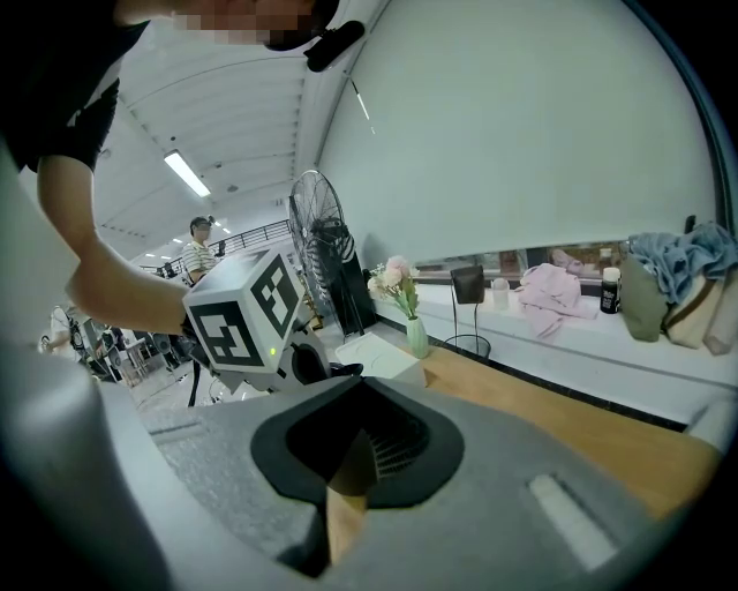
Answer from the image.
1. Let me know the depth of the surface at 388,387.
approx. 0.090 m
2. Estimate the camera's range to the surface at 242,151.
approx. 1.654 m
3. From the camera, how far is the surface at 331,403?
approx. 0.076 m
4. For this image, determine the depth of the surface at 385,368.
approx. 0.364 m
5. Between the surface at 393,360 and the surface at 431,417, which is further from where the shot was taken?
the surface at 393,360
